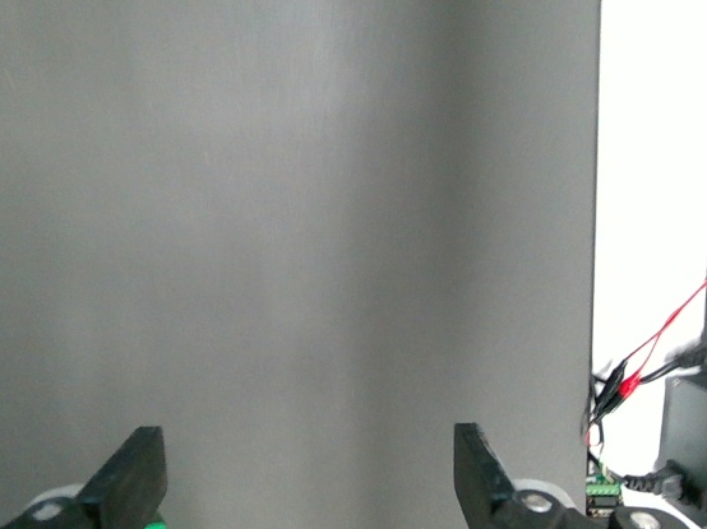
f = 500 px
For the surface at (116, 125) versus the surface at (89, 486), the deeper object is the surface at (116, 125).
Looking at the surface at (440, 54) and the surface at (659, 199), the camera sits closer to the surface at (440, 54).
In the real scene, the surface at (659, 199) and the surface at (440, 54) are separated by 249 mm, point to point.
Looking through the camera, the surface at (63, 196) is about 337 mm away.
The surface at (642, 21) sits 418 mm from the camera.
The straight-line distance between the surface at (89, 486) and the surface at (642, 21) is 501 mm.
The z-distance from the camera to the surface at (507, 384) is 414 mm.
